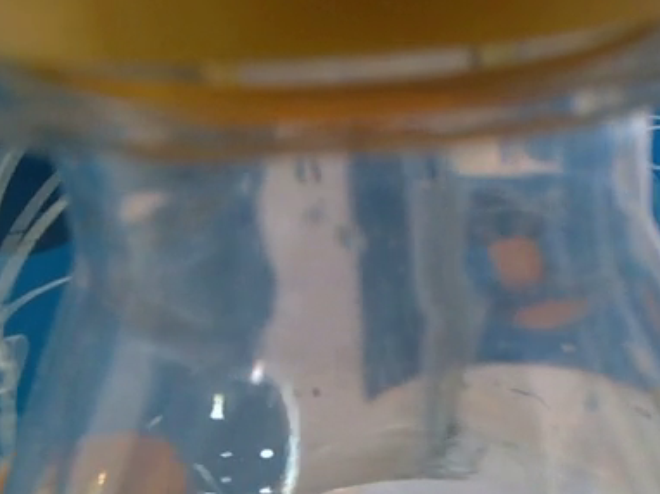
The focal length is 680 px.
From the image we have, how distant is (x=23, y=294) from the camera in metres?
0.33

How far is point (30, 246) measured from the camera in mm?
325

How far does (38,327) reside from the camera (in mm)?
337

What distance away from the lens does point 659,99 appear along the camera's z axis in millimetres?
499
